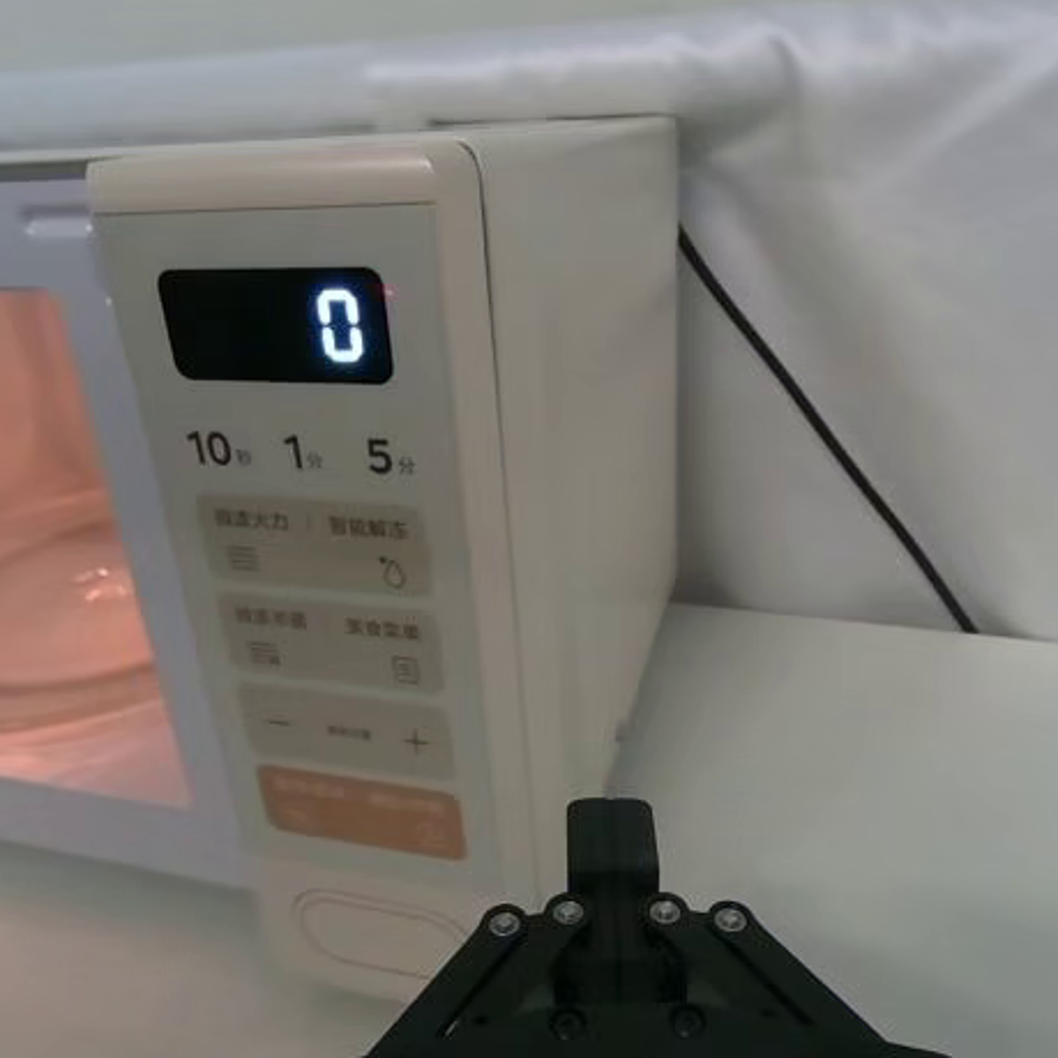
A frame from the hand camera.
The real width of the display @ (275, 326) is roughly 0.9 inches.
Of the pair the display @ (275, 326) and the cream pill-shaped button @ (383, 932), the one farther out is the cream pill-shaped button.
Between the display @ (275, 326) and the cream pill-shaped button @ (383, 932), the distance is 6.9 inches.
